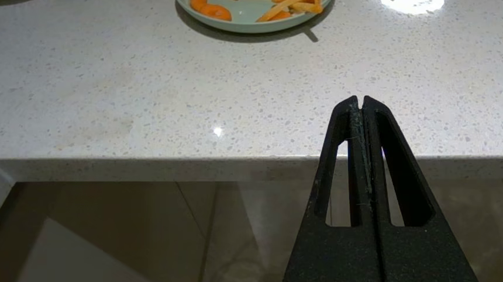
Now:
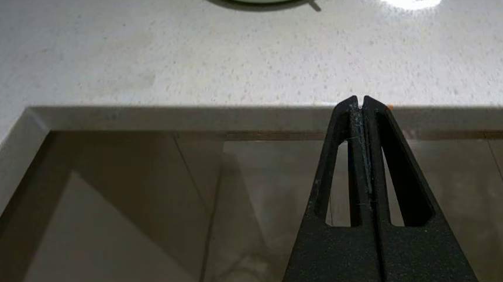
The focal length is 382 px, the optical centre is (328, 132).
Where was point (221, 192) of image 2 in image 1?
[218, 208]
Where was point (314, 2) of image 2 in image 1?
[311, 30]
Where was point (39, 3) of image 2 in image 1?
[11, 33]
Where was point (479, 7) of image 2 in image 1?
[490, 36]
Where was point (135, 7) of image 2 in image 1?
[115, 37]
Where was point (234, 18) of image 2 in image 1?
[223, 51]
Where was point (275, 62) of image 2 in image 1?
[267, 104]
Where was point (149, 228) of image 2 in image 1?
[138, 260]
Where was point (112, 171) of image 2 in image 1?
[95, 207]
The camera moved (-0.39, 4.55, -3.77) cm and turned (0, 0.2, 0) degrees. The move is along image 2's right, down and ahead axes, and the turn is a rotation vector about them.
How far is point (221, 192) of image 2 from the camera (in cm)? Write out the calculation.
Same point in image 1: (218, 208)
Lens distortion: small
Without the rotation = (218, 208) rotated by (0, -0.2, 0) degrees = (217, 208)
Parallax in y = 208 - 192 = 16 px
Pixels from centre = 208 - 132 = 76 px
Depth = (focal length × move down - pixels from centre × move ahead) / parallax = (382 × 4.55 - 76 × (-3.77)) / 16 = (1738.1 - (-286.52)) / 16 = 2024.62 / 16 = 126.5 cm
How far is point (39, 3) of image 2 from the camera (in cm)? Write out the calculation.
Same point in image 1: (11, 33)
Lens distortion: small
Without the rotation = (11, 33) rotated by (0, -0.2, 0) degrees = (9, 33)
Parallax in x = 9 - 39 = -30 px
Pixels from centre = 9 - 328 = -319 px
Depth = (focal length × move right - pixels from centre × move ahead) / parallax = (382 × (-0.39) - (-319) × (-3.77)) / (-30) = (-148.98 - 1202.63) / (-30) = -1351.61 / (-30) = 45.1 cm
